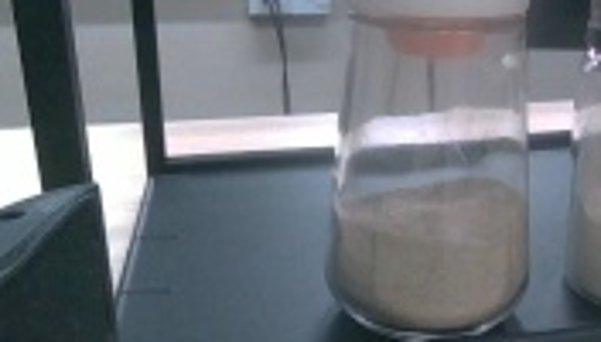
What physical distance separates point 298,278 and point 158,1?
1394 mm

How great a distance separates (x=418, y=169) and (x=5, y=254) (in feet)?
0.553

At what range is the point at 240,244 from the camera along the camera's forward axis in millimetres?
342

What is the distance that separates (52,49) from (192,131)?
39.6 centimetres

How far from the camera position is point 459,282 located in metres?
0.242

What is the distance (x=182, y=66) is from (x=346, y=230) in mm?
1444

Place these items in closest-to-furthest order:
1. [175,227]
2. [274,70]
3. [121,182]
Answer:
[175,227] → [121,182] → [274,70]

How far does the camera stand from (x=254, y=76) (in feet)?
5.504

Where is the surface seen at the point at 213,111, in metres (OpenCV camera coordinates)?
(-0.188, -0.134, 1.685)

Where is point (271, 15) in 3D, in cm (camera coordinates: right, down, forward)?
(-5.9, -34.3, 164.6)

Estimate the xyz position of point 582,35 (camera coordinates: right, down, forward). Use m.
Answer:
(0.445, -0.213, 1.123)

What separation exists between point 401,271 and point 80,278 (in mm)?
165

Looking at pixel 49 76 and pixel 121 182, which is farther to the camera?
pixel 121 182

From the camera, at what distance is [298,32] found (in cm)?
166.5

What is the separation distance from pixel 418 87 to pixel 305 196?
0.180 metres

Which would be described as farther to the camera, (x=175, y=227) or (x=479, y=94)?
(x=175, y=227)

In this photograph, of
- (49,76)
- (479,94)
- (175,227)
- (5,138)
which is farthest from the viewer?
(5,138)

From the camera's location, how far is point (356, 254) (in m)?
0.251

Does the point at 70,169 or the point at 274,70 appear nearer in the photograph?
the point at 70,169

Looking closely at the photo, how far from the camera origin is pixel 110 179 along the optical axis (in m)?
0.476

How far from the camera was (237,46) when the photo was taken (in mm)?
1654

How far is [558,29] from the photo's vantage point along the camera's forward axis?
112.0cm

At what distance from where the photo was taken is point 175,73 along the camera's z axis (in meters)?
1.654
